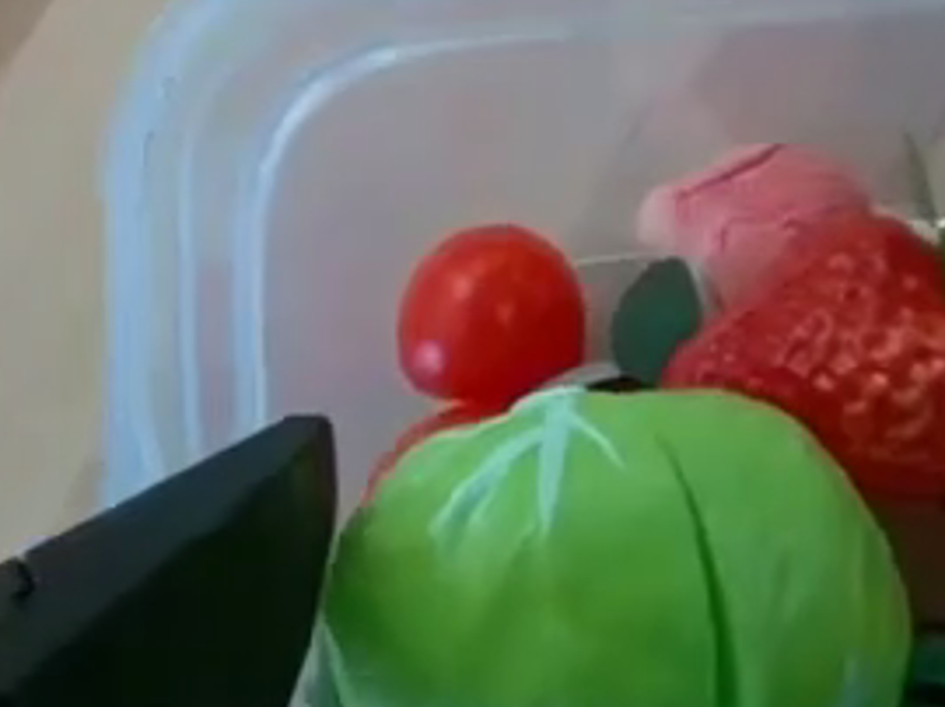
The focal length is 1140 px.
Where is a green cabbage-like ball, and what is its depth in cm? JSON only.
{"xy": [614, 596], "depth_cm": 9.0}
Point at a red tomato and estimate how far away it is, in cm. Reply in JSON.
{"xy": [491, 337], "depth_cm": 14.4}
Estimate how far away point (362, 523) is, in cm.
10.0
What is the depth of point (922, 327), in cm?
11.5
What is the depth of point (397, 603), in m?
0.094
